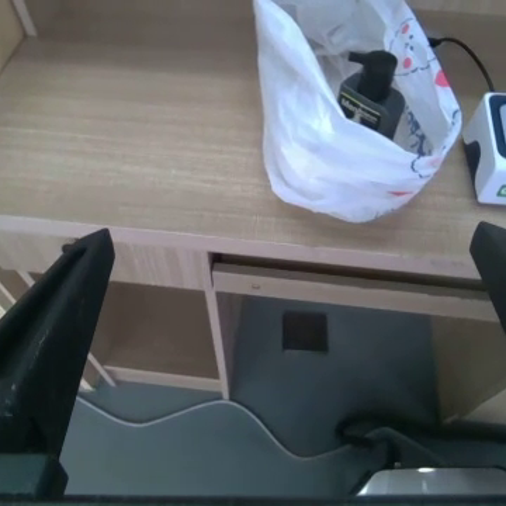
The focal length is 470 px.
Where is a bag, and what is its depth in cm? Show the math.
Location: (349, 173)
Opposite edges: (265, 114), (456, 101)
Span in the image = sqrt((456 - 265)^2 + (114 - 101)^2) = 191 px
Physical span: about 19.1 cm
Distance from the camera = focal length * physical span / span in the image = 470 * 19.1 / 191 = 47.0 cm
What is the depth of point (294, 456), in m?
1.032
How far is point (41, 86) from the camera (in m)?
0.613
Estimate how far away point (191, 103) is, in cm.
59.6
